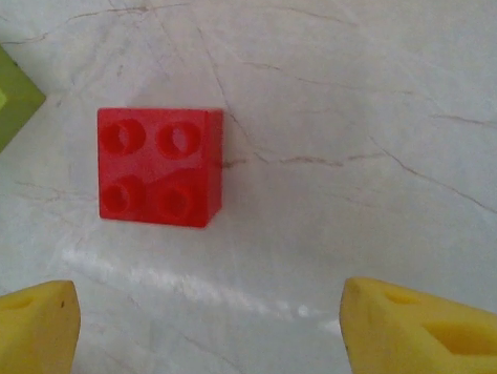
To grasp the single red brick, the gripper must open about 0.03 meters.
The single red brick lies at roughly 0.11 meters from the camera.
